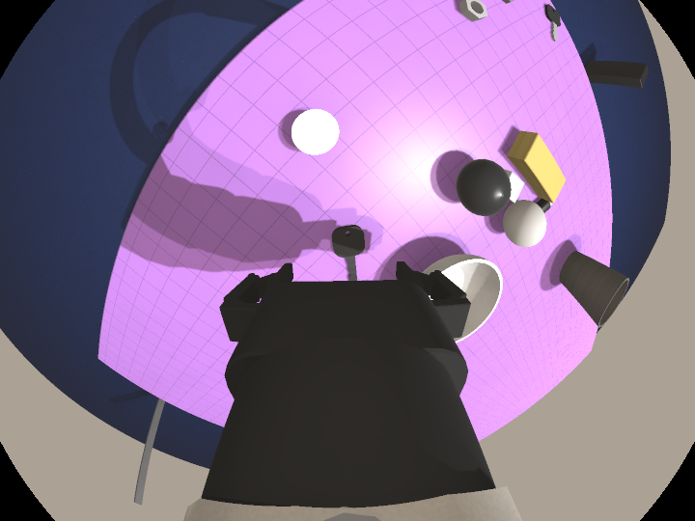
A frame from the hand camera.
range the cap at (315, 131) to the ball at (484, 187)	112 mm
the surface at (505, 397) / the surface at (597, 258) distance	395 mm
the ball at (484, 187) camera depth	137 mm
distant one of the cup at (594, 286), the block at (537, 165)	The cup
